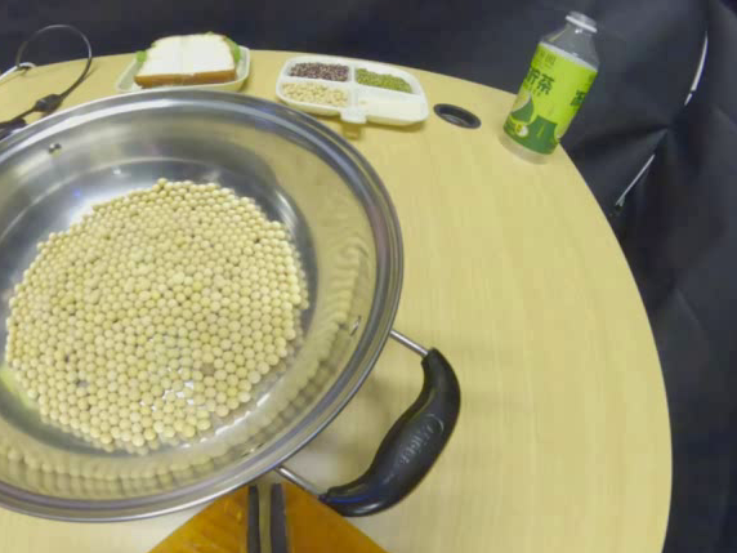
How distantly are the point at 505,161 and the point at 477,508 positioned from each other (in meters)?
0.350

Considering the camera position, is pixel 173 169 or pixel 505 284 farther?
pixel 505 284

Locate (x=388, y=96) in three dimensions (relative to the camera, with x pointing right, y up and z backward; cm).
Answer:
(3.3, 21.9, -41.2)

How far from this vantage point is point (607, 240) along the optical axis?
357mm

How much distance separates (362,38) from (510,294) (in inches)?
22.01

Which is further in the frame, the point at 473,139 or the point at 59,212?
the point at 473,139

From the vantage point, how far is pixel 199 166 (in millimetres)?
236

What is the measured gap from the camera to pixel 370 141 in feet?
1.213

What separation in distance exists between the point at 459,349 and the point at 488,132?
0.315 metres

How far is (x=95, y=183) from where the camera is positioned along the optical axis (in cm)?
21.9

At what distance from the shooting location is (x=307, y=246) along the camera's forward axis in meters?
0.221

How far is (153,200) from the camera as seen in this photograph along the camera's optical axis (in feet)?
0.756

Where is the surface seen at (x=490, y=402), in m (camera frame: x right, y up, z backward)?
(0.074, -0.079, -0.225)

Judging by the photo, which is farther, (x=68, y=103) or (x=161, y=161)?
(x=68, y=103)

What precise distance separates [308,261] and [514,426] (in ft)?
0.522

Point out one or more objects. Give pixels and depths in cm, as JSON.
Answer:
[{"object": "sandwich", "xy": [187, 59], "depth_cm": 37.8}, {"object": "green bottle", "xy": [549, 88], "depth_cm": 33.1}, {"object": "wooden table", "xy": [526, 281], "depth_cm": 29.3}]

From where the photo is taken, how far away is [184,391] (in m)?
0.177

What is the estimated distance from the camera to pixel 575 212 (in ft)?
1.218
